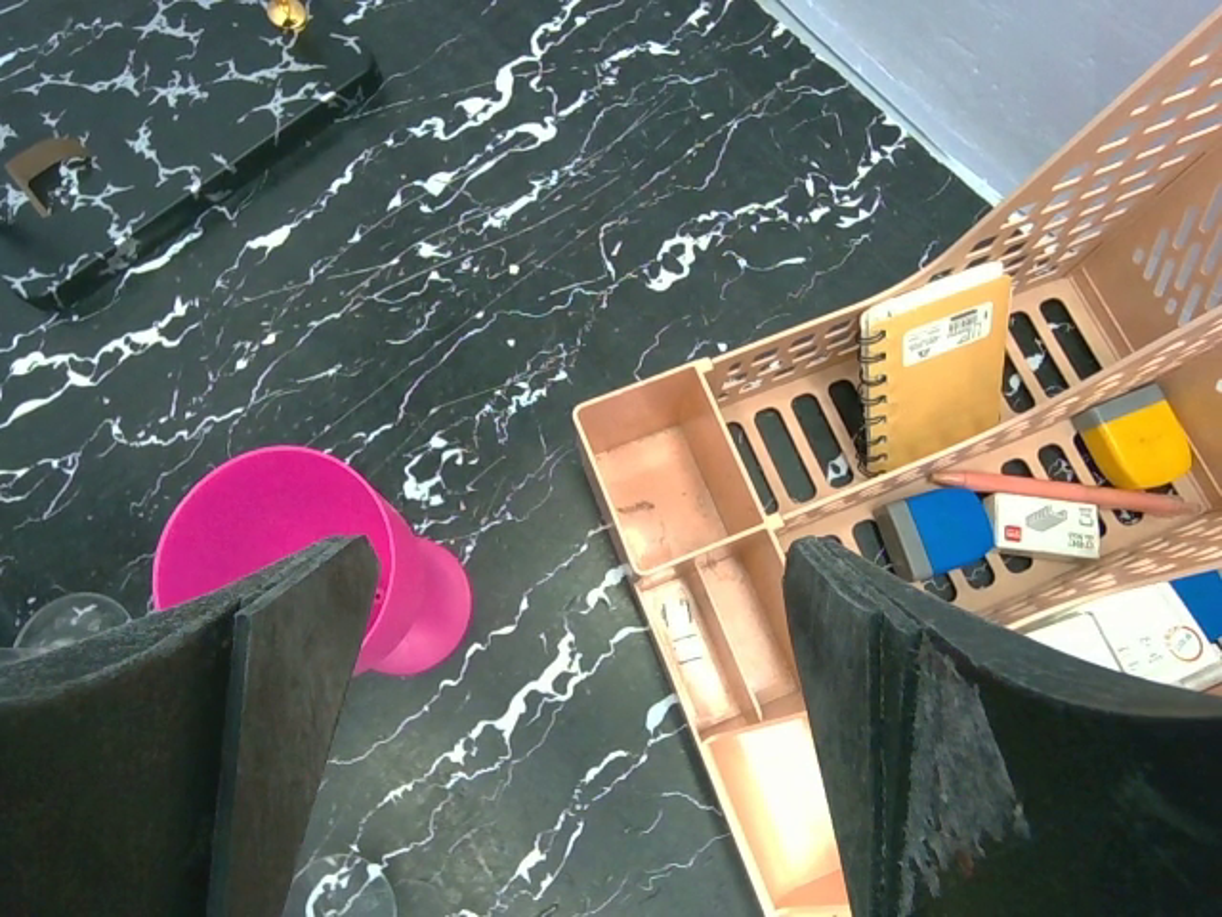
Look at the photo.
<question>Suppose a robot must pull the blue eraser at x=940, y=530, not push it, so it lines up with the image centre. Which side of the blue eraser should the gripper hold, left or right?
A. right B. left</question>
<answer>B</answer>
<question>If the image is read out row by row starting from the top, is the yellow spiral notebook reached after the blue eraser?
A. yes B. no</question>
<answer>B</answer>
